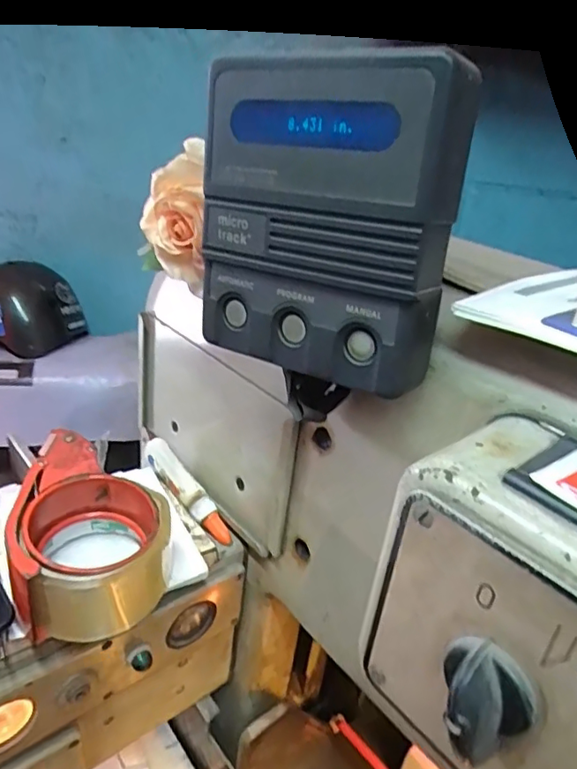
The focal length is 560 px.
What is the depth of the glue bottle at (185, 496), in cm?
45.8
